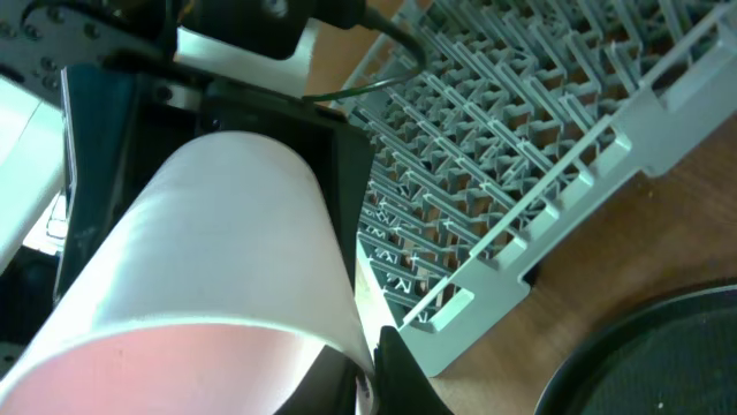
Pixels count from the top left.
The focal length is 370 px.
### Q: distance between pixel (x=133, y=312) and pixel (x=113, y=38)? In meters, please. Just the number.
0.166

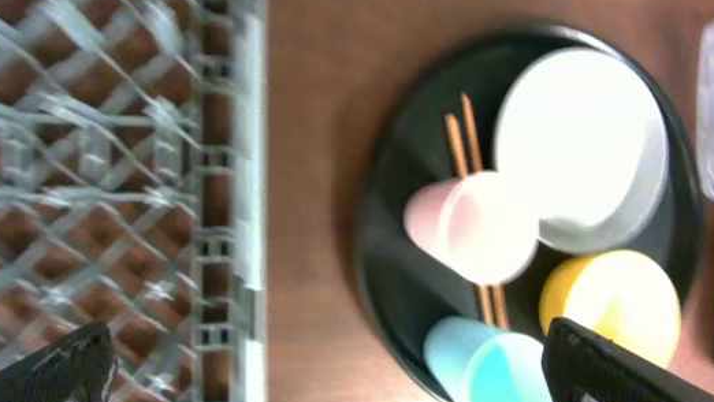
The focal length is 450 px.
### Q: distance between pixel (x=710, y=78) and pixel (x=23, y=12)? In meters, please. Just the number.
0.642

